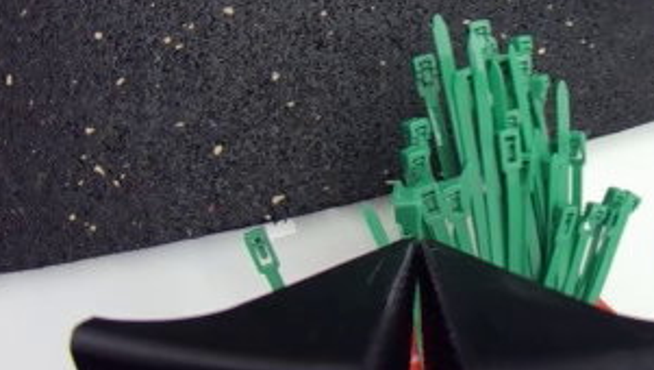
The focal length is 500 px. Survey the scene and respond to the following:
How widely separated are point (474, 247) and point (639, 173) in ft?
0.592

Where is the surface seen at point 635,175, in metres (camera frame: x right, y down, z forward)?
(0.196, -0.002, 0.272)

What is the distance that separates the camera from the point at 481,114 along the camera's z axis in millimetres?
160

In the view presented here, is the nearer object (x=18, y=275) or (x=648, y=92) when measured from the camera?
(x=18, y=275)

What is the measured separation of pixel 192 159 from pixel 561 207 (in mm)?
168

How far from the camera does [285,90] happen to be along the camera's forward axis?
24.3 cm

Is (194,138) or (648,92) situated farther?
(648,92)

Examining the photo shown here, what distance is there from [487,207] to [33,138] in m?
0.223

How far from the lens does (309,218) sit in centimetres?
24.6

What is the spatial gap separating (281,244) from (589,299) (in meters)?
0.146

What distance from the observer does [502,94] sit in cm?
16.1

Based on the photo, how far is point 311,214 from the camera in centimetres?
24.6

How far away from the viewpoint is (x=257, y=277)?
24.4 cm

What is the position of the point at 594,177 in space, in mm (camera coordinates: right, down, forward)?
(160, -1, 268)

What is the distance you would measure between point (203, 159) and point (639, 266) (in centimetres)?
27.0

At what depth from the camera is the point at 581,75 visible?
260 millimetres

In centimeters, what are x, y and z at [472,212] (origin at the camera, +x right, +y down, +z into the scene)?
(5.0, 1.0, 16.7)

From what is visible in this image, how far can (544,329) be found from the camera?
0.046 meters

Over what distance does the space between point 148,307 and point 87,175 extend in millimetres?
72

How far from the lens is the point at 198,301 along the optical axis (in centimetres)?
24.1

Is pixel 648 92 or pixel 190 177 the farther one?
pixel 648 92
